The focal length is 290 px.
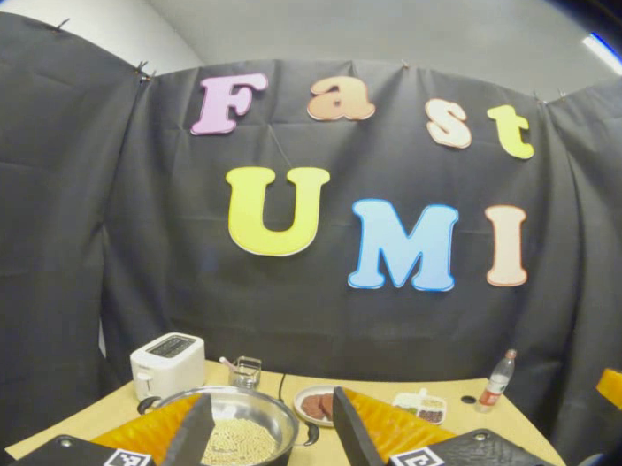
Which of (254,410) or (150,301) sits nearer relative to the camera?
(254,410)

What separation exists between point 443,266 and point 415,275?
121 mm

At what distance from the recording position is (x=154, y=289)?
0.998 metres

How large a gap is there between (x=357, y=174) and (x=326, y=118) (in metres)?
0.287

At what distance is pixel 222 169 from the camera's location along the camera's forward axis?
3.353 feet

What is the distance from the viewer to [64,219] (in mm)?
773

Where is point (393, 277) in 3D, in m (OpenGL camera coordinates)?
(0.297, -0.173, -0.971)

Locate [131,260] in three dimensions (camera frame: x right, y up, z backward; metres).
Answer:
(-0.748, -0.119, -1.007)

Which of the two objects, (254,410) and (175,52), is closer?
(254,410)

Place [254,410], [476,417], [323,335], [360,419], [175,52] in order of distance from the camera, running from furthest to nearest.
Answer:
[175,52] > [323,335] > [476,417] > [254,410] > [360,419]

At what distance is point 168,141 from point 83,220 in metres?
0.521

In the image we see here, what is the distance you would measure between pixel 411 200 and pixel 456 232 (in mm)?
219

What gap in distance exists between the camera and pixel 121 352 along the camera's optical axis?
0.955m

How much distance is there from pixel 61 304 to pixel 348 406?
3.760 feet

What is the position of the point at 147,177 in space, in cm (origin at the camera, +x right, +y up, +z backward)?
(-67.5, 28.3, -102.6)

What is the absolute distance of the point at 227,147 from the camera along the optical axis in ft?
3.371

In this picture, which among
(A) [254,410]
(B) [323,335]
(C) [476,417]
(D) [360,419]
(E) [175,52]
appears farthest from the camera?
(E) [175,52]

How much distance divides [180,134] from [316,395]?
1.240 meters

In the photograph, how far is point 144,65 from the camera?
1.184m

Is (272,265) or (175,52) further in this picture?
(175,52)

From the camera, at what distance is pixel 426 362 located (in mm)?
942

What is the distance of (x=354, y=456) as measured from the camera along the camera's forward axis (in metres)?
0.080

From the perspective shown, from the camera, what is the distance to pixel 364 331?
0.964m
